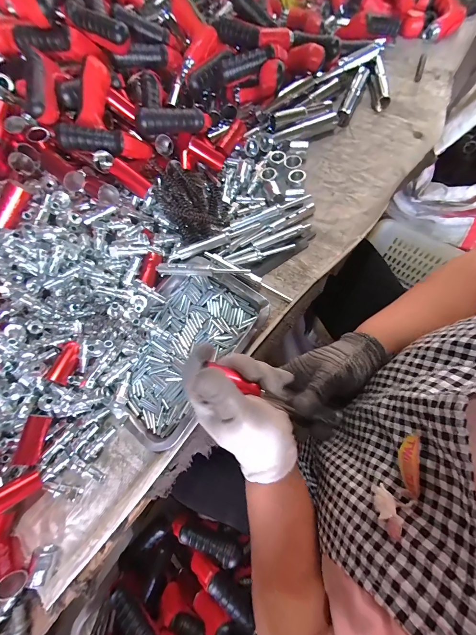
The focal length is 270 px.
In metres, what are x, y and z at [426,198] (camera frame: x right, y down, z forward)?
(0.417, -0.263, 0.609)

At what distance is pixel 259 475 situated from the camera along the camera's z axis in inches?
9.39

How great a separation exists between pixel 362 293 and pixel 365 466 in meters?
0.48

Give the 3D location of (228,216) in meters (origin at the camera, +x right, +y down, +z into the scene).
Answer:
(-0.017, -0.176, 0.480)

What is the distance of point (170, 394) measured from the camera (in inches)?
15.10

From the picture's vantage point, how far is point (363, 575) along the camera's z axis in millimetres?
178

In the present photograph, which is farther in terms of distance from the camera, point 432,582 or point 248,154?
point 248,154

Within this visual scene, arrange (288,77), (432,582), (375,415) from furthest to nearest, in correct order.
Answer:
(288,77) → (375,415) → (432,582)

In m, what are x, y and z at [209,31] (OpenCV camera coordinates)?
(-0.053, -0.541, 0.528)

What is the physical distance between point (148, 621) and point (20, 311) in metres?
0.53

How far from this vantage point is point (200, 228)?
1.527 feet

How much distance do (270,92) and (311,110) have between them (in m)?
0.08

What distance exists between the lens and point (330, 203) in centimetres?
47.5

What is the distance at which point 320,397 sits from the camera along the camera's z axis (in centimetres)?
27.1

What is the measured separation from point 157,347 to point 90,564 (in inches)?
11.30

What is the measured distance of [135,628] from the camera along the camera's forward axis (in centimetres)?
40.7

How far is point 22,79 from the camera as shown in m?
0.48

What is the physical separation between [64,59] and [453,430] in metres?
0.75

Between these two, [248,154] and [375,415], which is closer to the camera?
[375,415]

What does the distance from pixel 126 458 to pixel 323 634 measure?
280 mm

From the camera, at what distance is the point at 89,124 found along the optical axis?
1.474 feet

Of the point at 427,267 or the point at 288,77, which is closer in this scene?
the point at 288,77

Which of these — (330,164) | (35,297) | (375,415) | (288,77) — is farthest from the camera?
(288,77)
